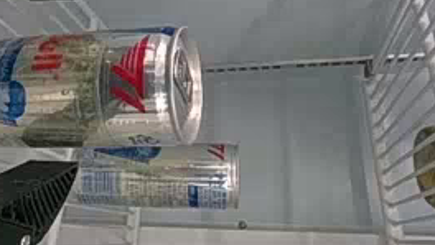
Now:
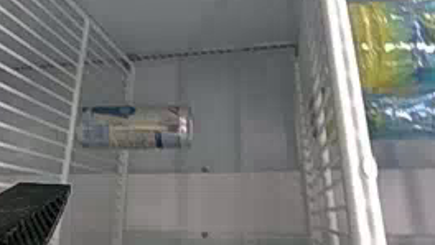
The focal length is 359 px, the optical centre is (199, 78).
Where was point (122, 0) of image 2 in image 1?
out of view
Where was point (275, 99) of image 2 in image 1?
[337, 132]
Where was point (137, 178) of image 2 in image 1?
[151, 233]
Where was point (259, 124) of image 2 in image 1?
[315, 164]
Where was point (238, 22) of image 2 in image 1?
[297, 28]
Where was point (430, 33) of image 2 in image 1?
out of view
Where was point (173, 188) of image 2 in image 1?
out of view
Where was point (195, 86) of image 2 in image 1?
[229, 111]
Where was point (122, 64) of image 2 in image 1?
hidden
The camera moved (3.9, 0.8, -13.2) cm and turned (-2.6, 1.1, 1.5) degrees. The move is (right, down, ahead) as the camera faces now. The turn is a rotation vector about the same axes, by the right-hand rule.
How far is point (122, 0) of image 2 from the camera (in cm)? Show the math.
Same point in image 1: out of view, so can't triangulate
Estimated depth: about 45.2 cm
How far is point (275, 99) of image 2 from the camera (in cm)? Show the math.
Same point in image 1: (337, 132)
Lens distortion: small
Without the rotation = (337, 132) rotated by (2.6, -1.1, -1.5) degrees = (330, 112)
Parallax in x = 330 - 275 = 55 px
Pixels from centre = 330 - 199 = 131 px
Depth = (focal length * move right - pixels from centre * move ahead) / parallax = (359 * 3.9 - 131 * (-13.2)) / 55 = (1400.1 - (-1729.2)) / 55 = 3129.3 / 55 = 56.9 cm
